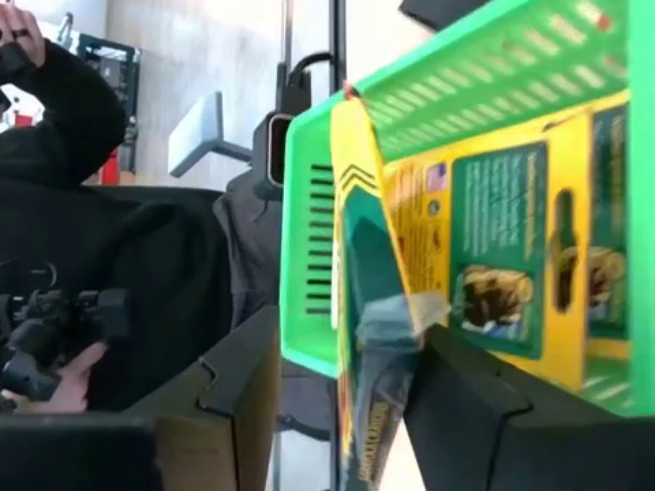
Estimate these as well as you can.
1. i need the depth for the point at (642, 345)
88 millimetres
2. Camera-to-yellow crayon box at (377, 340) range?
77 millimetres
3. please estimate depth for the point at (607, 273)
118 millimetres
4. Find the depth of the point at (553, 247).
122 millimetres
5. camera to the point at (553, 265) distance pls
122 millimetres
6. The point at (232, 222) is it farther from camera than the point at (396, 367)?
yes
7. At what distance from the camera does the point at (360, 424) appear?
87 millimetres
